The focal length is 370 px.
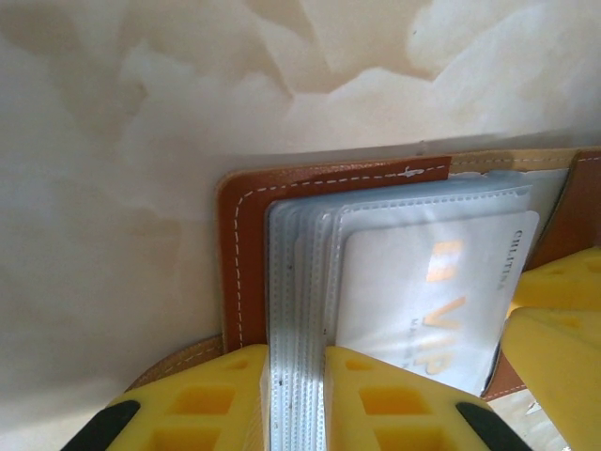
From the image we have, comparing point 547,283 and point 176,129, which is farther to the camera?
point 547,283

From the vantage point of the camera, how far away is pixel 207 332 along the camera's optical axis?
0.293 feet

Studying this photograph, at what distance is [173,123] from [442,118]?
0.062 meters

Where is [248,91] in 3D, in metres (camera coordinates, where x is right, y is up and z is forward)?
(-0.009, 0.026, 0.069)

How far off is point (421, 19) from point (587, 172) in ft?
0.254

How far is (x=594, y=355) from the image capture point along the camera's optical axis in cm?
8.4

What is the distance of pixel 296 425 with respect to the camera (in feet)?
0.335

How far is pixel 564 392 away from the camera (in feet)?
0.300

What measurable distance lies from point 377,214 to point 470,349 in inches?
2.37

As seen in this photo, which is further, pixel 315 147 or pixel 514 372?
pixel 514 372

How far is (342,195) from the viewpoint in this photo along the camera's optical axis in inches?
3.14

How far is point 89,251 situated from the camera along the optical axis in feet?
0.230

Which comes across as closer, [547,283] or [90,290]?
[90,290]

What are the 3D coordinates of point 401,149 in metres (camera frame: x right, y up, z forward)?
(0.025, 0.019, 0.088)

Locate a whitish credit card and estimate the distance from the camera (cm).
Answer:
(432, 283), 9.1 cm

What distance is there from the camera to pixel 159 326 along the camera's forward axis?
0.083 m

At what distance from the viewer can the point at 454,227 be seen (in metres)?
0.086

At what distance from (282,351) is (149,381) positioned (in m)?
0.033
